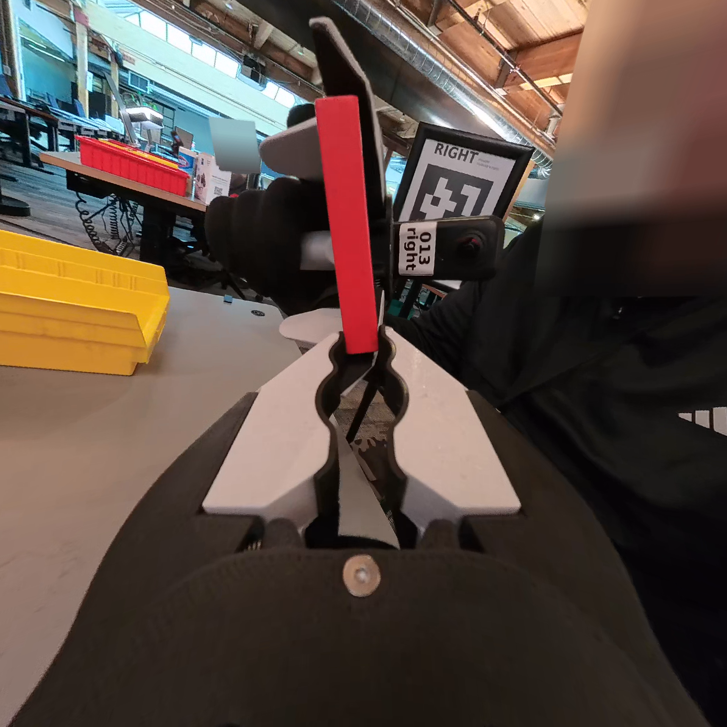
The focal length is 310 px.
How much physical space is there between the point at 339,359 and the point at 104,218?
13.644 feet

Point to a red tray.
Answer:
(130, 165)

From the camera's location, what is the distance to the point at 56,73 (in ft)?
15.52

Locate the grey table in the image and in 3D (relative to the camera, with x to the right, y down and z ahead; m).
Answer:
(118, 432), at (-0.273, 0.077, 0.340)

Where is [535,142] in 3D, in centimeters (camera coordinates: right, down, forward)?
(244.3, -312.4, 432.0)

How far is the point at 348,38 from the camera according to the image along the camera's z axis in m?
3.36

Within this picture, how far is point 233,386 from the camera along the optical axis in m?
0.48

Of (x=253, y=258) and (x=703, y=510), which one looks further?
(x=703, y=510)

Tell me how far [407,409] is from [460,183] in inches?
28.66

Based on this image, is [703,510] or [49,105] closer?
[703,510]

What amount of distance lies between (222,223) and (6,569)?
286mm

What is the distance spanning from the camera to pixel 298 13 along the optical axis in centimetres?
311.2

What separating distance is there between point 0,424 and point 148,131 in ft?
12.18

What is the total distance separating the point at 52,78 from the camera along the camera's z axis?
4.69m

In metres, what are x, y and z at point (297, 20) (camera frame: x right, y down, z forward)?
(-0.685, -3.532, 3.142)

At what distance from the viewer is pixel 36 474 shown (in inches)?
10.82

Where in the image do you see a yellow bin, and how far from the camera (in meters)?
[78,306], 0.349 meters

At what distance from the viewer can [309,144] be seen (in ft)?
0.47

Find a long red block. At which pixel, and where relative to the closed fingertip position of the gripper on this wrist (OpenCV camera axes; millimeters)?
(348, 220), offset (-6, -38, -38)

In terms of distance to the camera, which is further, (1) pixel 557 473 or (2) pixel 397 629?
(1) pixel 557 473

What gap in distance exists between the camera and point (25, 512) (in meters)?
0.25
